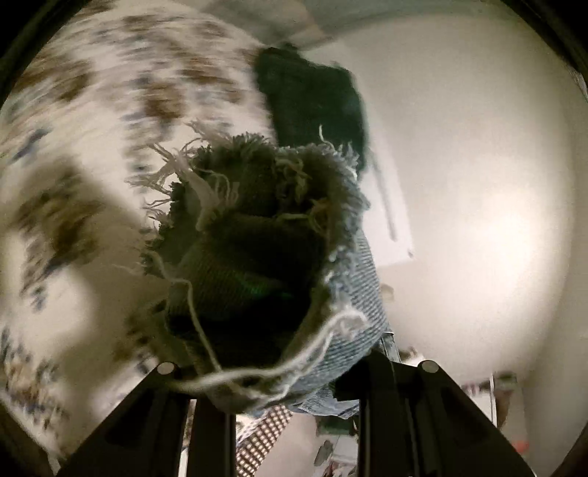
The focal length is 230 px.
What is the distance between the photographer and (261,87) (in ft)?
3.318

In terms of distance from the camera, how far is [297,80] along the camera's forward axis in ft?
3.355

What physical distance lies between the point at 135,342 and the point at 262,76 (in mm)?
1316

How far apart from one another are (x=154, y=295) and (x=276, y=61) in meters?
1.282

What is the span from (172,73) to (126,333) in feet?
2.861

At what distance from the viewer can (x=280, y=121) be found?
106.0 cm

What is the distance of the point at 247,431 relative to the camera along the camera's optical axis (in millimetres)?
510

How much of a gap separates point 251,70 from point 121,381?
4.847 ft

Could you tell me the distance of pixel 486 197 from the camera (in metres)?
1.111

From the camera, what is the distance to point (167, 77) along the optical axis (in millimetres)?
543

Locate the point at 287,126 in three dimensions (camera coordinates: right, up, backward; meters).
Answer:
(-0.040, 0.644, -1.071)

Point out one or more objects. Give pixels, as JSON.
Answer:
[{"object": "frayed leg hem", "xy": [257, 235]}]

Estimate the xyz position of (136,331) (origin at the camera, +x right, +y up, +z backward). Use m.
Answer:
(-0.316, -0.165, -0.350)

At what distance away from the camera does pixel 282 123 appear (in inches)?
41.85

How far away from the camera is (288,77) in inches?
39.29
